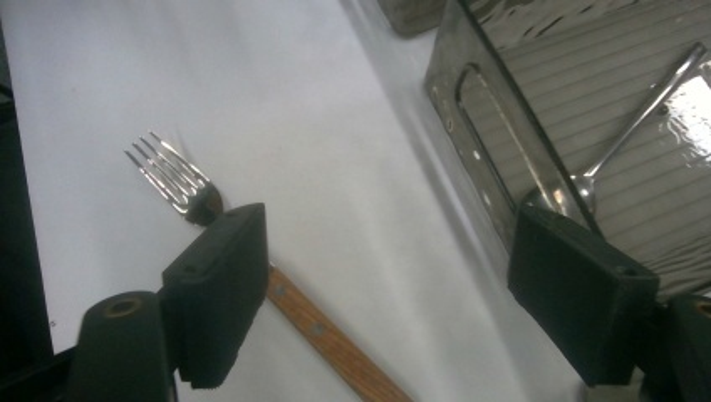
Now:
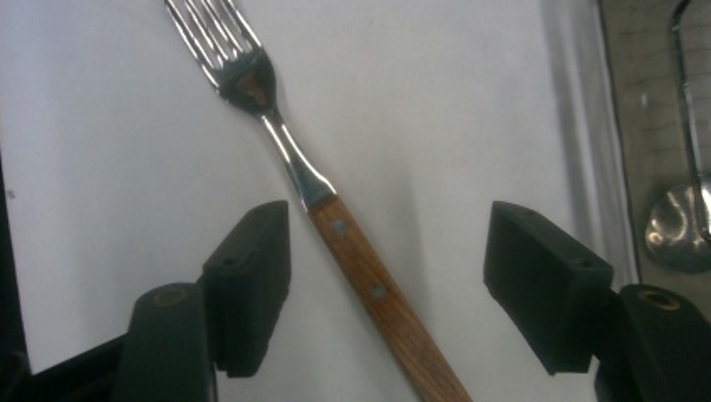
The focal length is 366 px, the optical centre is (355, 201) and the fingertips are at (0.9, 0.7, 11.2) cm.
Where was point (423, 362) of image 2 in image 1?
[363, 377]
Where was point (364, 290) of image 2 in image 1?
[307, 331]
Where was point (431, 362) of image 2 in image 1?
[370, 376]
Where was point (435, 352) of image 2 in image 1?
[371, 367]
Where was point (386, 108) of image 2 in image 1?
[302, 199]
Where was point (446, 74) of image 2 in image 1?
[338, 167]
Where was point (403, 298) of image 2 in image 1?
[337, 331]
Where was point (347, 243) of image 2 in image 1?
[287, 299]
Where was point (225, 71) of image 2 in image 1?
[189, 203]
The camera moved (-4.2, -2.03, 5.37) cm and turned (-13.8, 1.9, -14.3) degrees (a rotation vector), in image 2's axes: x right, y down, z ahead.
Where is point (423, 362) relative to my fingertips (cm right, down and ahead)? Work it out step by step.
Same point in image 1: (363, 377)
Lens distortion: small
Corrected for the turn = (363, 377) rotated by (13.8, -1.9, 14.3) degrees = (321, 274)
Parallax in x = 321 - 423 = -102 px
Pixels from centre = 321 - 355 = -34 px
Depth = (focal length * move right - pixels from centre * move ahead) / parallax = (366 * (-4.2) - (-34) * 5.37) / (-102) = (-1537.2 - (-182.58)) / (-102) = -1354.62 / (-102) = 13.3 cm
Right of the camera = (x - centre x) * depth / focal length = (423 - 355) * 13.3 / 366 = 2.5 cm
Down from the camera = (y - centre y) * depth / focal length = (362 - 201) * 13.3 / 366 = 5.9 cm
Offset = (right, down, depth) - fingertips = (2.5, 5.9, 13.3) - (0.9, 0.7, 11.2) = (1.6, 5.2, 2.1) cm
Between the fingers? no
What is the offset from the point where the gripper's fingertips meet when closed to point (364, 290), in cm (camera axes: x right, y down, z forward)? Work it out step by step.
Same point in image 1: (307, 331)
Lens distortion: small
Corrected for the turn = (307, 331) rotated by (13.8, -1.9, 14.3) degrees = (279, 223)
Parallax in x = 279 - 364 = -85 px
Pixels from centre = 279 - 355 = -76 px
Depth = (focal length * move right - pixels from centre * move ahead) / parallax = (366 * (-4.2) - (-76) * 5.37) / (-85) = (-1537.2 - (-408.12)) / (-85) = -1129.08 / (-85) = 13.3 cm
Right of the camera = (x - centre x) * depth / focal length = (364 - 355) * 13.3 / 366 = 0.3 cm
Down from the camera = (y - centre y) * depth / focal length = (290 - 201) * 13.3 / 366 = 3.2 cm
Offset = (right, down, depth) - fingertips = (0.3, 3.2, 13.3) - (0.9, 0.7, 11.2) = (-0.6, 2.5, 2.1) cm
Between the fingers? no
